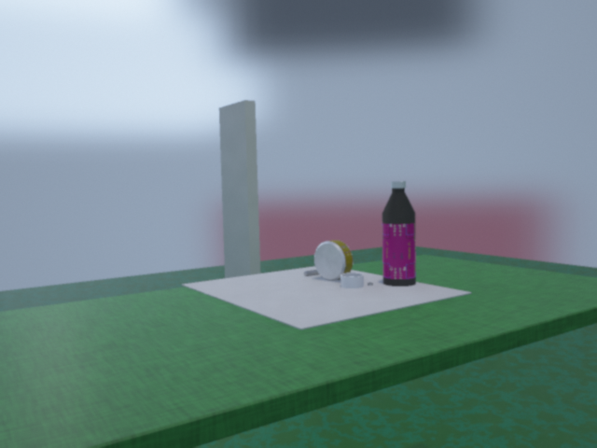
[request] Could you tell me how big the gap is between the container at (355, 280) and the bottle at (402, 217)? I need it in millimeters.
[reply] 43 millimetres
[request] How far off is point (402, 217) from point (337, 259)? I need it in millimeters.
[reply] 165 millimetres
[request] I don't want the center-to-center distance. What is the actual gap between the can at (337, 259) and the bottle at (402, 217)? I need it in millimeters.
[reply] 65 millimetres
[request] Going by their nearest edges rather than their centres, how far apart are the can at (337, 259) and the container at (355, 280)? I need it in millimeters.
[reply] 17 millimetres
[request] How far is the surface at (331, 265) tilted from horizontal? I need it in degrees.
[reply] 90 degrees
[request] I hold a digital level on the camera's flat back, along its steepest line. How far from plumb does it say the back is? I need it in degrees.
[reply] 5 degrees
